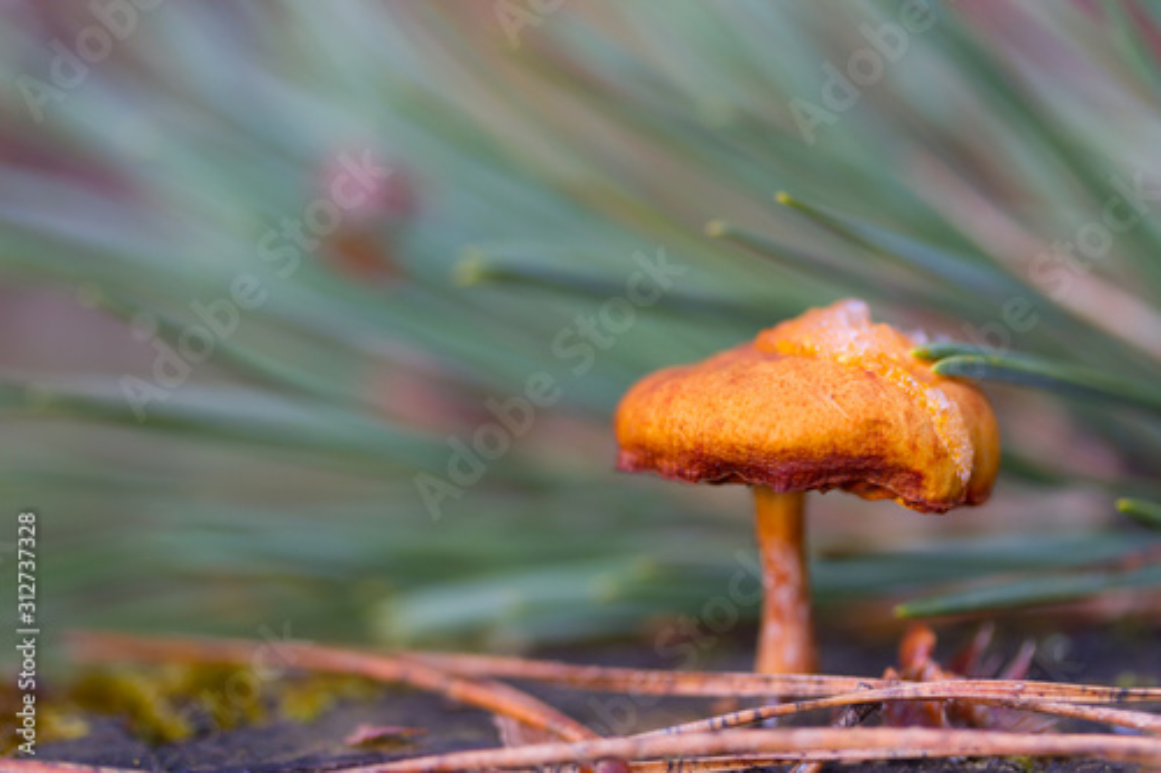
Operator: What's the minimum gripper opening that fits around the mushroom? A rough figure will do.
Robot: 1 in
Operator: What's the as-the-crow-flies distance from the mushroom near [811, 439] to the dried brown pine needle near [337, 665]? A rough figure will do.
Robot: 2 in
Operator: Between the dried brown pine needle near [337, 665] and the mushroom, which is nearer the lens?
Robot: the mushroom
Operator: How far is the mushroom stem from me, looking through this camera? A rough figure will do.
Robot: 4 in
